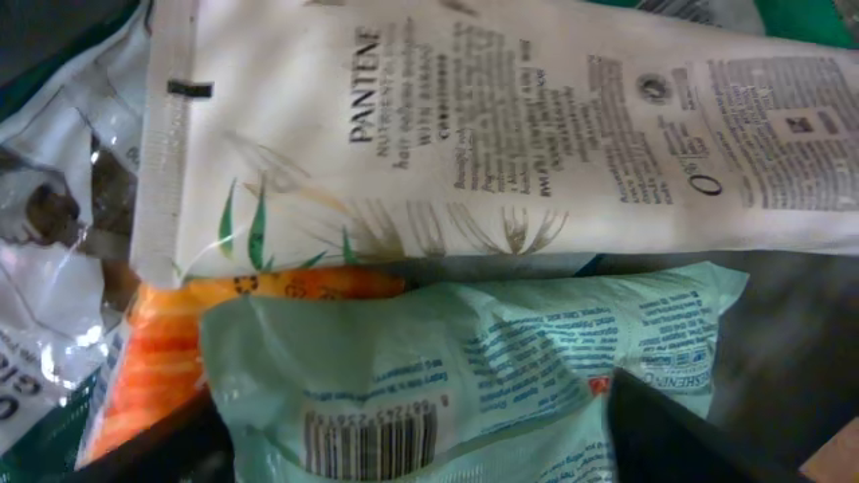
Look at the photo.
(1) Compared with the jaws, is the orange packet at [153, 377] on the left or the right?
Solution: The orange packet at [153, 377] lies to the gripper's left.
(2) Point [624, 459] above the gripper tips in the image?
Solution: No.
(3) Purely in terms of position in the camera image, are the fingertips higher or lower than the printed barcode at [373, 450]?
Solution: In the camera image, the fingertips appear higher than the printed barcode at [373, 450].
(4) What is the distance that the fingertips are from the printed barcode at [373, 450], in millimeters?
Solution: The gap from the gripper tips to the printed barcode at [373, 450] is around 23 mm.
